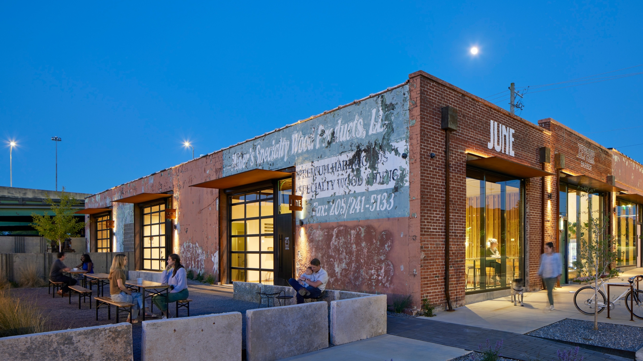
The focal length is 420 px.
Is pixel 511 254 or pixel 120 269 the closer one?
pixel 120 269

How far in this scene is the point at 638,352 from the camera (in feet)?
18.6

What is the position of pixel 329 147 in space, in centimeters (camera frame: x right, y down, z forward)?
(23, -93, 1188)

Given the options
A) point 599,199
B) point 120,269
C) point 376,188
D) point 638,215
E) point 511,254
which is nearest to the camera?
point 120,269

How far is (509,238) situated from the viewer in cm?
1262

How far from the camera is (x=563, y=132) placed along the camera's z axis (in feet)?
49.3

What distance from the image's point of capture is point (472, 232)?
11.0m

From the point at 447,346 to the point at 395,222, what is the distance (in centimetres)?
363

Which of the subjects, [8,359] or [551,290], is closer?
[8,359]

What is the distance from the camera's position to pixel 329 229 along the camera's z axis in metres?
11.6

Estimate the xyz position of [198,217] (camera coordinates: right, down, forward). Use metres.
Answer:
(-5.16, 1.54, 17.62)

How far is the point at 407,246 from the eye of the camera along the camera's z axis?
369 inches

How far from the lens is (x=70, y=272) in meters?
12.5

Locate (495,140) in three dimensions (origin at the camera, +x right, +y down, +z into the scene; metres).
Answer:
(4.89, -1.12, 11.82)

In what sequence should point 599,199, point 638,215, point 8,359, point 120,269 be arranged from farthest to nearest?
point 638,215 → point 599,199 → point 120,269 → point 8,359

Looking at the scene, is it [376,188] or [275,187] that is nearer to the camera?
[376,188]

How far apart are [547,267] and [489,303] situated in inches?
68.6

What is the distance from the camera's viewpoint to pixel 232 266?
16.0 meters

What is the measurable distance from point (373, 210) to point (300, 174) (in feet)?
10.8

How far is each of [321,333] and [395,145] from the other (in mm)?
5016

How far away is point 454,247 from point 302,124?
582 cm

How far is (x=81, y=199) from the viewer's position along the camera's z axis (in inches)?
1574

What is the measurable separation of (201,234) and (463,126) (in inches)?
450
